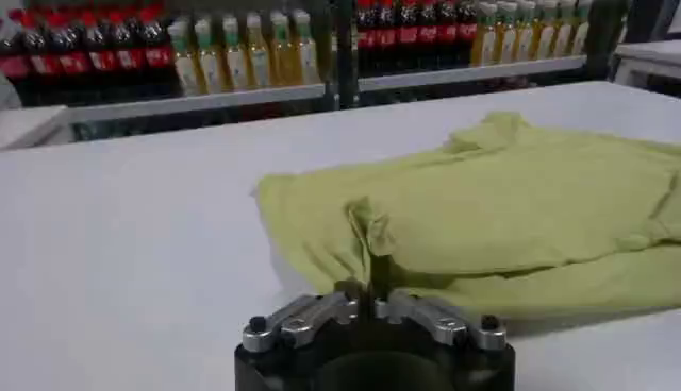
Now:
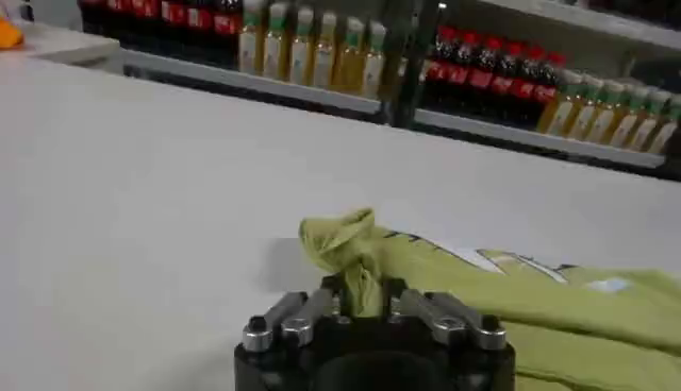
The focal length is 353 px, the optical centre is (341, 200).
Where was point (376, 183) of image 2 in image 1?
[339, 166]
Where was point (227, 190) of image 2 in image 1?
[226, 211]
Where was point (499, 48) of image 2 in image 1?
[416, 1]
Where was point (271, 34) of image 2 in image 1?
[204, 52]
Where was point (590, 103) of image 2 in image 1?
[510, 27]
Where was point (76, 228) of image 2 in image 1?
[131, 275]
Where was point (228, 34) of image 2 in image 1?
[163, 65]
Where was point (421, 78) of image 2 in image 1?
[354, 50]
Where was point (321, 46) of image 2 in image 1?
[254, 49]
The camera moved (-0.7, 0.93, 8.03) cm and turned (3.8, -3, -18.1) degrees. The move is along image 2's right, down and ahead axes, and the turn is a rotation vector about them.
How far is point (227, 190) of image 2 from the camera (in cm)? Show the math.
In image 1: (226, 211)
Lens distortion: small
Corrected for the turn = (226, 211) rotated by (-3.8, 3, 18.1) degrees = (244, 201)
Shift in x = 244 - 227 = 17 px
Pixels from centre = 244 - 341 = -97 px
Depth = (focal length * move right - pixels from centre * move ahead) / shift = (353 * (-0.7) - (-97) * 8.03) / 17 = (-247.1 - (-778.91)) / 17 = 531.81 / 17 = 31.3 cm
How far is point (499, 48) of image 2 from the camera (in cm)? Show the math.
In image 1: (416, 1)
Lens distortion: small
Corrected for the turn = (416, 1) rotated by (-3.8, 3, 18.1) degrees = (487, 62)
Shift in y = 62 - 48 = 14 px
Pixels from centre = 62 - 200 = -138 px
Depth = (focal length * move down - pixels from centre * move ahead) / shift = (353 * 0.93 - (-138) * 8.03) / 14 = (328.29 - (-1108.14)) / 14 = 1436.43 / 14 = 102.6 cm
